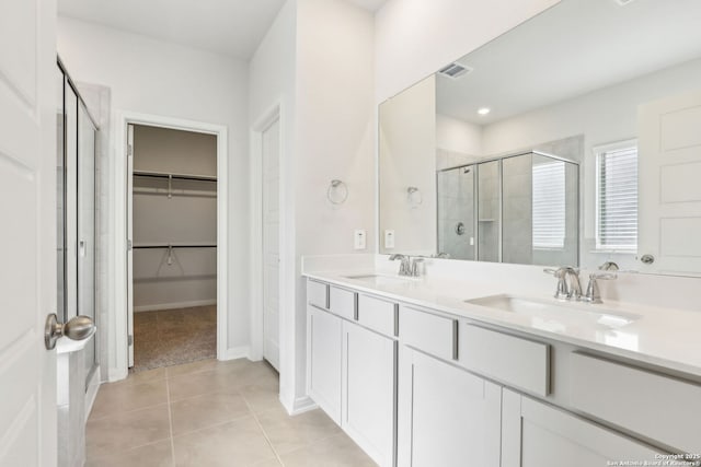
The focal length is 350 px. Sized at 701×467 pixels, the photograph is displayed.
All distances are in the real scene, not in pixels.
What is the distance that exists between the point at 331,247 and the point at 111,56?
2345 millimetres

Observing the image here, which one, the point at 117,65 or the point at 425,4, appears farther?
the point at 117,65

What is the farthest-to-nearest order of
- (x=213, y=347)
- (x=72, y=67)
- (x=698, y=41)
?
(x=213, y=347), (x=72, y=67), (x=698, y=41)

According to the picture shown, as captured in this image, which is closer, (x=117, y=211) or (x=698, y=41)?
(x=698, y=41)

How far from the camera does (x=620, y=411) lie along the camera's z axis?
814mm

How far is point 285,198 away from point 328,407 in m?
1.31

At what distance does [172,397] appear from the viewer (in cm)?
243

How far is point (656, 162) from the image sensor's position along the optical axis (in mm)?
1187

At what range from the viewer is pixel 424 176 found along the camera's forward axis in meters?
2.19

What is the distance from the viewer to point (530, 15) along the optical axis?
1564mm

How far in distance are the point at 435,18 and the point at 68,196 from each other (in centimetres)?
233

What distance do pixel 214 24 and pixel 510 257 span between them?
108 inches

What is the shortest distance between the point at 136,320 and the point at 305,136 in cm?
364

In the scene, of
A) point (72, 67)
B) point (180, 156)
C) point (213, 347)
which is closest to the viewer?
point (72, 67)

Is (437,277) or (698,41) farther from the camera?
(437,277)

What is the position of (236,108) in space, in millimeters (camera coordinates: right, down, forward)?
(-1057, -1153, 3250)

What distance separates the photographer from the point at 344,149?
7.91ft

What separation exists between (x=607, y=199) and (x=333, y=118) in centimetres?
164

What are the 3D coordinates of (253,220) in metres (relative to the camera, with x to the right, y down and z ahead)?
(-0.88, -0.12, 3.18)

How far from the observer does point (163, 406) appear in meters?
2.32

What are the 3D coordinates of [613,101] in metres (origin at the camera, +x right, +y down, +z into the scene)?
(0.98, -0.49, 1.31)

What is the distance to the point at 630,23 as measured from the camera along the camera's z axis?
1.27 meters

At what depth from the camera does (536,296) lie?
1.42 meters
